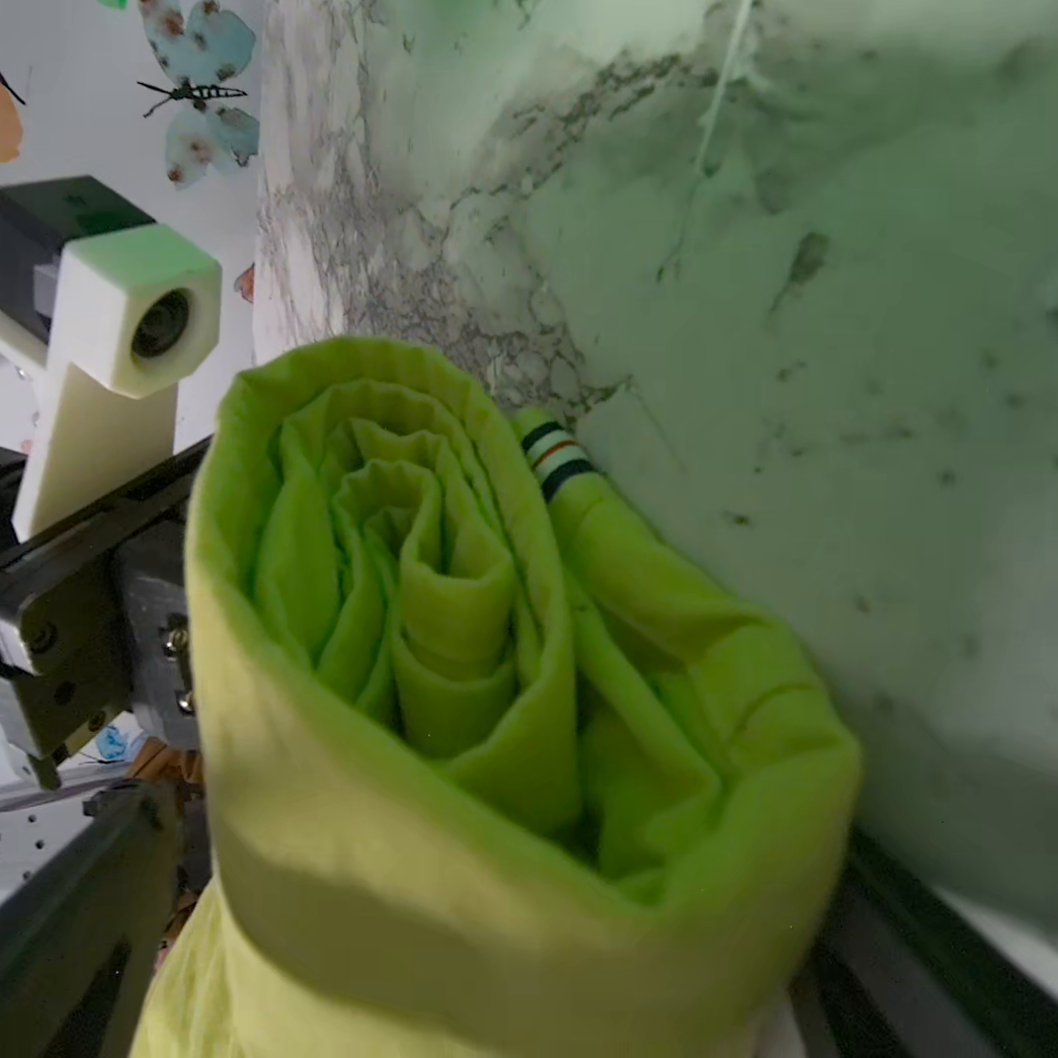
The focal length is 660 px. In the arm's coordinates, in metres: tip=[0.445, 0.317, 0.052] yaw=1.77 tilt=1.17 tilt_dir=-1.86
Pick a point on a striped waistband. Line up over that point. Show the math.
Striped waistband: at (551, 455)
Going straight down, the gripper lands at: (705, 771)
Error right in the image ≈ -0.025 m
Error up in the image ≈ 0.051 m
Image right, in the arm's axes = (cos(yaw), sin(yaw)) = (cos(1.77), sin(1.77)) = (-0.198, 0.980)
Image up, in the arm's axes = (-sin(yaw), cos(yaw)) = (-0.980, -0.198)
Move = error right * image right + error up * image up = -0.025 * (-0.198, 0.980) + 0.051 * (-0.980, -0.198) = (-0.045, -0.035) m
Goal = tip + move = (0.445, 0.317) + (-0.045, -0.035) = (0.400, 0.282) m
Length of the move = sqrt((-0.045)^2 + (-0.035)^2) = 0.057 m
Lined up already (within 0.02 m)? 0.057 >= 0.02, so no
